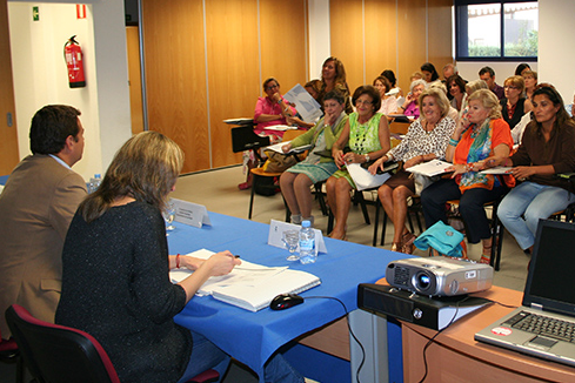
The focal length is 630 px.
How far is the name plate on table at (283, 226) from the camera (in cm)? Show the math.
Edge pixels: (268, 232), (325, 244)
Physical span ≈ 27.4 cm
Apparent span = √((325 − 268)² + (244 − 232)²) = 58 px
Distance = focal length × physical span / apparent span = 630 × 27.4 / 58 = 297.6 cm
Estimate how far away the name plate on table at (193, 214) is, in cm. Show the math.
Edge pixels: (170, 199), (211, 224)
Physical span ≈ 26.0 cm
Apparent span = √((211 − 170)² + (224 − 199)²) = 48 px
Distance = focal length × physical span / apparent span = 630 × 26.0 / 48 = 341.2 cm
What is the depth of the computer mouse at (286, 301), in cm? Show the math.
Edge pixels: (269, 306), (303, 297)
Physical span ≈ 12.7 cm
Apparent span = √((303 − 269)² + (306 − 297)²) = 35 px
Distance = focal length × physical span / apparent span = 630 × 12.7 / 35 = 228.6 cm
